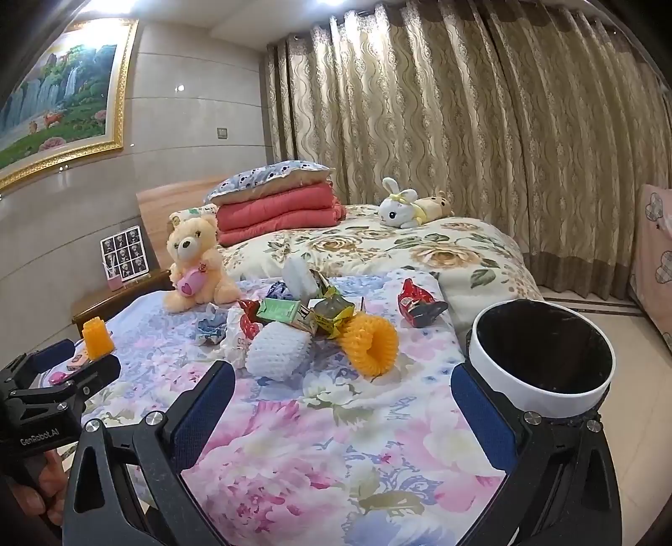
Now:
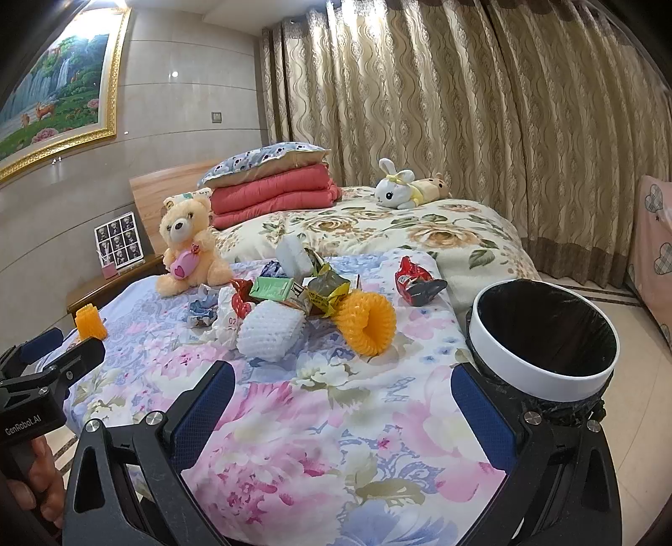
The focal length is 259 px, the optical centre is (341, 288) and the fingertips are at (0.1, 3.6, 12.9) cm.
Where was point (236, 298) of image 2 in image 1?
[244, 319]
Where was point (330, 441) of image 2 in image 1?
[335, 456]
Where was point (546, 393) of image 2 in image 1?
[544, 410]
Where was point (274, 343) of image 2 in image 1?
[282, 363]
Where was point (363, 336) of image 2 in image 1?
[367, 357]
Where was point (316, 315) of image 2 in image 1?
[321, 336]
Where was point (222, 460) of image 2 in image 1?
[232, 473]
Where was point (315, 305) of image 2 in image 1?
[321, 327]
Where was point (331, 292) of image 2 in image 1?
[336, 315]
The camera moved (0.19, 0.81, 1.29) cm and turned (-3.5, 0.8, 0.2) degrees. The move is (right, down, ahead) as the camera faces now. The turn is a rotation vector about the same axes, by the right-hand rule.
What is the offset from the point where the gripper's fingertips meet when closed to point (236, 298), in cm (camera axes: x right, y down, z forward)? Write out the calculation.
Same point in image 1: (244, 319)
Lens distortion: small
Without the rotation = (244, 319) rotated by (3.5, -0.8, -0.2) degrees = (240, 304)
Parallax in y = 304 - 298 = 6 px, too small to triangulate
Depth ≈ 30.5 cm
Right of the camera ≈ -13.1 cm
Down from the camera ≈ 1.2 cm
From the fingertips = (right, down, depth) - fingertips = (-13.1, 1.2, 30.5) - (0.1, 3.6, 12.9) = (-13.2, -2.4, 17.6) cm
Would the fingertips close on that exact spot? no
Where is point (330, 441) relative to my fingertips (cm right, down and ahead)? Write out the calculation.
Same point in image 1: (335, 456)
Lens distortion: too large to triangulate
Depth ≈ 17.7 cm
Right of the camera ≈ -0.9 cm
Down from the camera ≈ 11.9 cm
From the fingertips = (right, down, depth) - fingertips = (-0.9, 11.9, 17.7) - (0.1, 3.6, 12.9) = (-1.0, 8.3, 4.8) cm
Would the fingertips close on that exact spot? no
